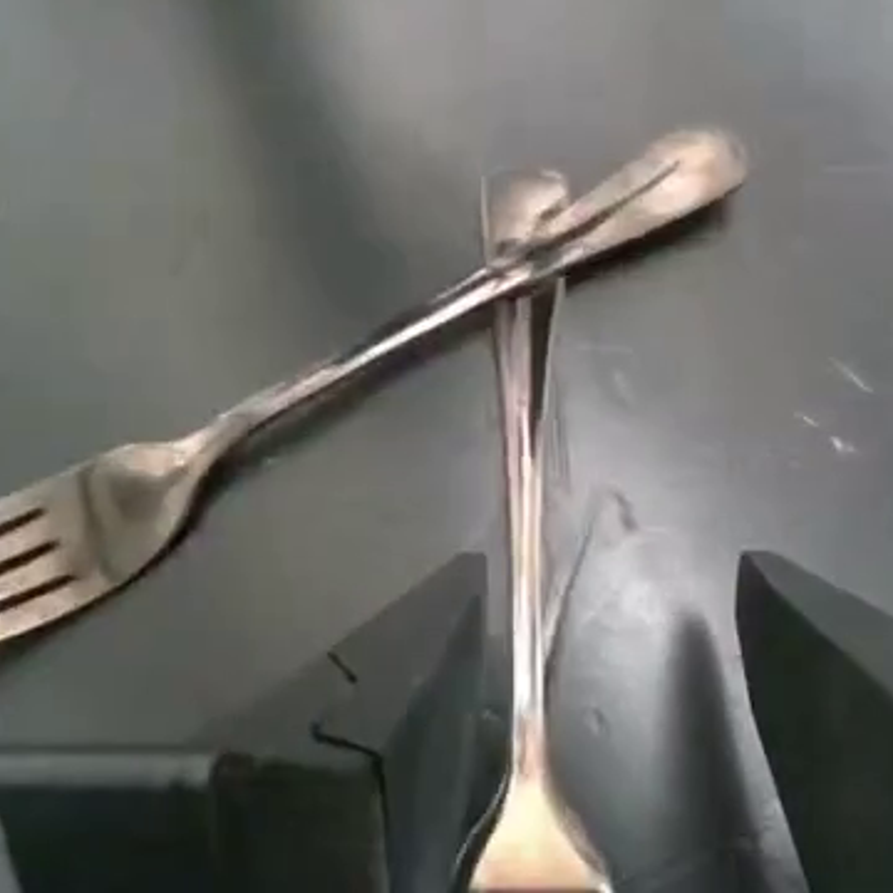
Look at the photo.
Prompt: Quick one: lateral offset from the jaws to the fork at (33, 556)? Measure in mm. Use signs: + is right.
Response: -95

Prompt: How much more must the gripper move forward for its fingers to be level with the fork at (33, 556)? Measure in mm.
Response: 23

